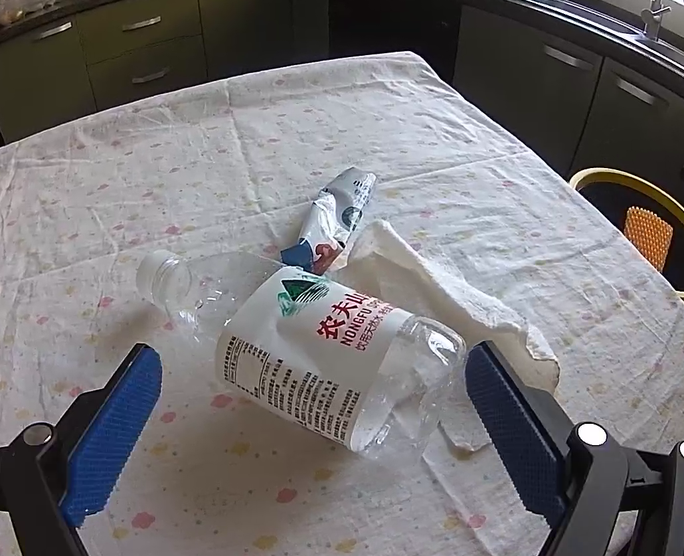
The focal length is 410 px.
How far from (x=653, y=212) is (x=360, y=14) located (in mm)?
1084

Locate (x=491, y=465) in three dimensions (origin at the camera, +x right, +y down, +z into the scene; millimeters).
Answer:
(75, 93, 177)

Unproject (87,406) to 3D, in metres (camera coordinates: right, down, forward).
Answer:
(-0.056, 0.030, 0.076)

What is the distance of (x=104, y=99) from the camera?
3.982ft

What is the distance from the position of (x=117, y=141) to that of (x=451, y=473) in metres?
0.41

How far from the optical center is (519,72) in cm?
79.8

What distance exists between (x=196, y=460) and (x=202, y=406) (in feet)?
0.10

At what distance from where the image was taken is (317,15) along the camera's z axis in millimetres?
1294

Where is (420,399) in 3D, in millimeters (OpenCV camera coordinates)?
(30, 45, 145)

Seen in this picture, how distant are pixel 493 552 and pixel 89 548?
0.609 feet

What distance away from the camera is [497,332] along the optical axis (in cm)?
20.4

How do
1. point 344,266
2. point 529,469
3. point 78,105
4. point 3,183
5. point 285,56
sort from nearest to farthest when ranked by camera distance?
point 529,469 < point 344,266 < point 3,183 < point 78,105 < point 285,56

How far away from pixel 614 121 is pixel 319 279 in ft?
2.65

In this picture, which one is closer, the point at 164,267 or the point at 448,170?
the point at 164,267

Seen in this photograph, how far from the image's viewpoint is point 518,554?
0.14 meters

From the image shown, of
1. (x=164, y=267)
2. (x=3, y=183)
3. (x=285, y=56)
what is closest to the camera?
(x=164, y=267)

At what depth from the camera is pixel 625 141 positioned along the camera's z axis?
0.66 meters

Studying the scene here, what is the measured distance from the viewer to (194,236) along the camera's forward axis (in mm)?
275

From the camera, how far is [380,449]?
0.18 meters

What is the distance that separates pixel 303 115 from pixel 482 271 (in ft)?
0.83

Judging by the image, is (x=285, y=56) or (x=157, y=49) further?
(x=285, y=56)

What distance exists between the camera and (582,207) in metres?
0.32
